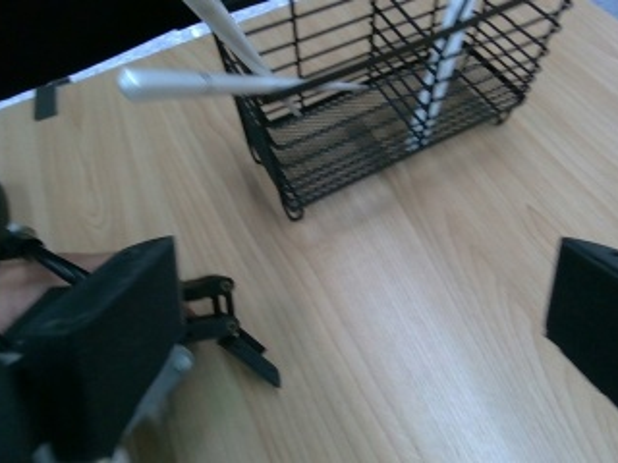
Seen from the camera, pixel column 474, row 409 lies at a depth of nine inches.
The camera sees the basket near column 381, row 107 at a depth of fourteen inches.
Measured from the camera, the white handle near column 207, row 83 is six inches away.
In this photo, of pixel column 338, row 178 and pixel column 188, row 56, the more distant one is pixel column 188, row 56.
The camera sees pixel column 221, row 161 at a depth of fourteen inches.
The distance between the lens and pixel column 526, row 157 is thirteen inches.
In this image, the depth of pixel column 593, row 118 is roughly thirteen inches.
